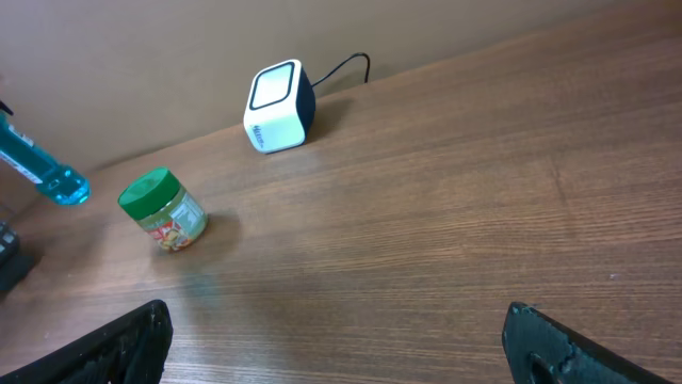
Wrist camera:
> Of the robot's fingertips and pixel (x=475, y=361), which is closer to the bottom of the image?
pixel (x=475, y=361)
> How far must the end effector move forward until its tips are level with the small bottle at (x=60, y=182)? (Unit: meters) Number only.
0.260
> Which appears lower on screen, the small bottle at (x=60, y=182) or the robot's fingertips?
the robot's fingertips
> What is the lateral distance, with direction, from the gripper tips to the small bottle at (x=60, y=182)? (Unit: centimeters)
left: 29.6
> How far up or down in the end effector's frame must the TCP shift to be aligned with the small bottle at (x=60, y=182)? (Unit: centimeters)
down: 7.1
